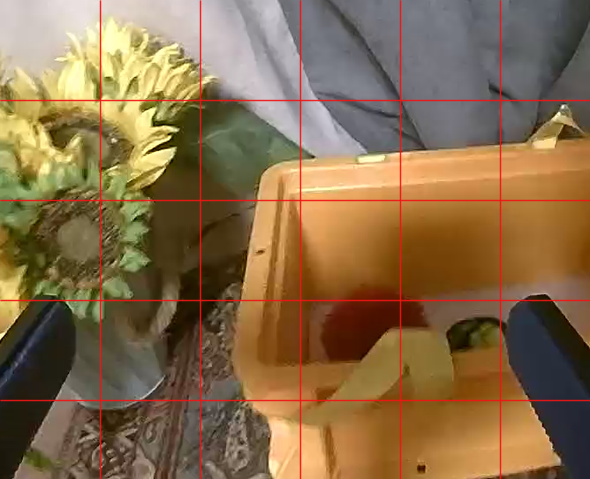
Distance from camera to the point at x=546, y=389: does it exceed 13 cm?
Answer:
No
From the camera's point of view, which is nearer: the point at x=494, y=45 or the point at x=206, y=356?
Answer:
The point at x=494, y=45
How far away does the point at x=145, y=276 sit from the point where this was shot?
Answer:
35.1 cm
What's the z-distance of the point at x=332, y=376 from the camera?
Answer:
25.3 cm
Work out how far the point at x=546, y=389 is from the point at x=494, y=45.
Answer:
34.3 cm
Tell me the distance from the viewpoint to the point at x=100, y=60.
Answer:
30.1 cm
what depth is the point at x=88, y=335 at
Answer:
33.0 cm
